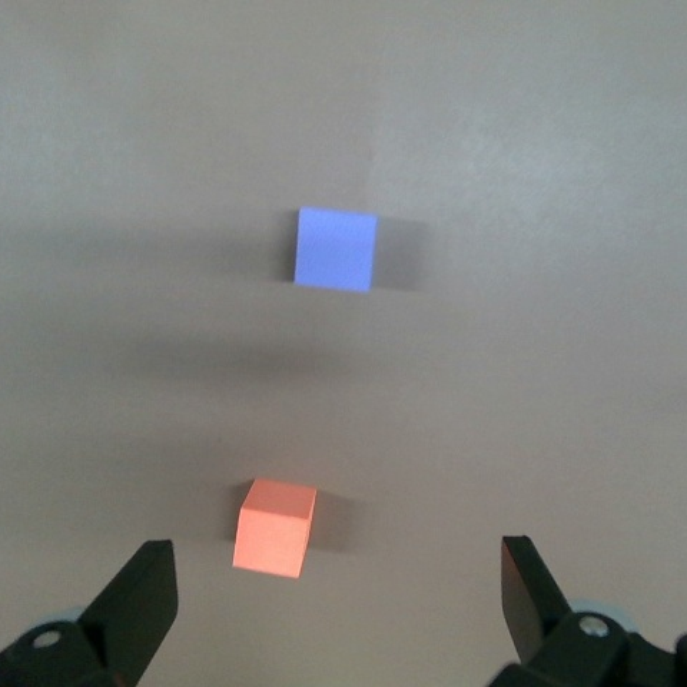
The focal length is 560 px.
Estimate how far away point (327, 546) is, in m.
0.561
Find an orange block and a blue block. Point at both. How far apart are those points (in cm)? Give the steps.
Orange block: at (278, 508), depth ≈ 50.0 cm
Blue block: at (335, 244), depth ≈ 43.0 cm
Gap in the image plane ≈ 23.3 cm
Depth gap = 50.0 - 43.0 = 7.0 cm
Total distance = √(gap in the image plane² + depth gap²) = √(23.3² + 7.0²) = 24.3 cm
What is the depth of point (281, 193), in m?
0.479
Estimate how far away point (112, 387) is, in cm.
52.6
